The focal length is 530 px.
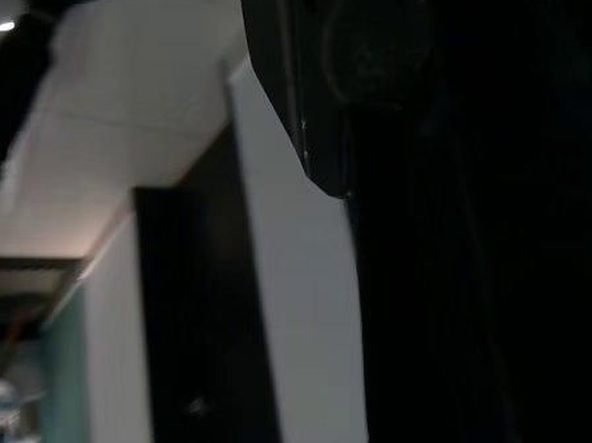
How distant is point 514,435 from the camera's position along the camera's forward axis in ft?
0.19

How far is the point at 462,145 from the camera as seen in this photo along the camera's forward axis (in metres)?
0.07

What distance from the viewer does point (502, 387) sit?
59 mm

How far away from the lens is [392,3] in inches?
3.20
